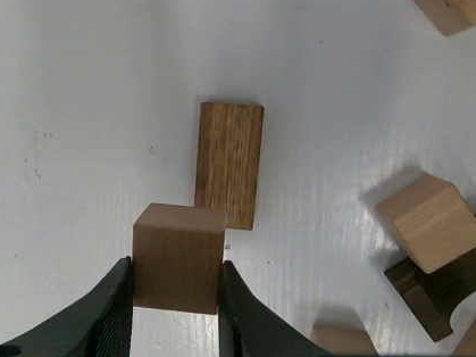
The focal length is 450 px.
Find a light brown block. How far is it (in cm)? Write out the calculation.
Pixel: (231, 127)
Endpoints: (198, 164), (258, 168)
Size in pixels = sqrt((258 - 198)^2 + (168 - 164)^2) = 60 px
True size ≈ 2.9 cm
Depth = focal length * true size / size in pixels = 450 * 2.9 / 60 = 21.8 cm
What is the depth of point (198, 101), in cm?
22.2
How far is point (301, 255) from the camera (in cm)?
23.1
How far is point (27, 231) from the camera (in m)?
0.251
